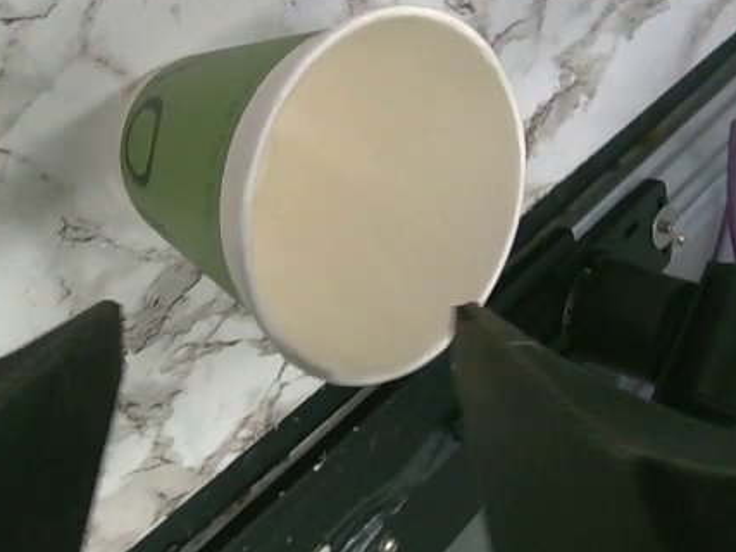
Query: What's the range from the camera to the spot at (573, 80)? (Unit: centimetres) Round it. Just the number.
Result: 37
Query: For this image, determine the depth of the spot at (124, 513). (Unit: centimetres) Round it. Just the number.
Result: 26
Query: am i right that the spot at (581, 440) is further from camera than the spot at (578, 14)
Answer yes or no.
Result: no
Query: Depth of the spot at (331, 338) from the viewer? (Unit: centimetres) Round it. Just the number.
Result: 17
